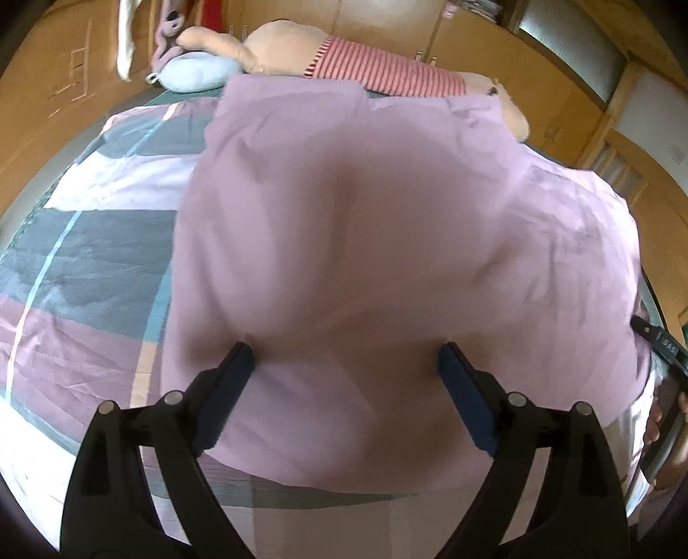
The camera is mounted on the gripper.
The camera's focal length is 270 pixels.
> Find the pale blue cushion and give the pixel.
(197, 73)
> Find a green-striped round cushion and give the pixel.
I can't tell, because I don't see any green-striped round cushion.
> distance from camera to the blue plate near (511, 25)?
The camera can't see the blue plate from here.
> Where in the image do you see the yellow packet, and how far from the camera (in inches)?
I can't find the yellow packet in this picture.
